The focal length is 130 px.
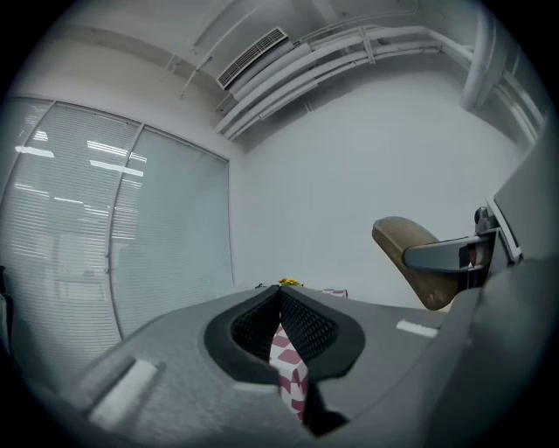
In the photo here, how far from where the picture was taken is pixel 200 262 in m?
1.047

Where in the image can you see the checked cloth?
(288, 359)

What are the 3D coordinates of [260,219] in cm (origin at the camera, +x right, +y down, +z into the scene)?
(-19.9, -4.7, 145.1)

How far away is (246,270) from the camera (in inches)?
56.70

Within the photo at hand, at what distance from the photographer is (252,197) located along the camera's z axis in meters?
1.568

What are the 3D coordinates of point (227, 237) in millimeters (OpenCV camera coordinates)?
(-540, 150, 1336)

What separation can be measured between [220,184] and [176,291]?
1.140 meters

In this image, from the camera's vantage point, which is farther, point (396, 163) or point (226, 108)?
point (226, 108)

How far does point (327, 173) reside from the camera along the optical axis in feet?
3.510

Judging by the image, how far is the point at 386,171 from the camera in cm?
79.2

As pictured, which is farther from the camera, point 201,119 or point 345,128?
point 201,119

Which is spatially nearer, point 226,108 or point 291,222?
point 291,222

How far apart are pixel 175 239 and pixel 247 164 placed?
130.3cm

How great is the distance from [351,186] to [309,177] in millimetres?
391

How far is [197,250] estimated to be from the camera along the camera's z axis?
1.053 m

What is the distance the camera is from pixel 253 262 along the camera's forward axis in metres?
1.437

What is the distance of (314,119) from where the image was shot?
118.3 centimetres

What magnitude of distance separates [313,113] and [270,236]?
57.39 inches
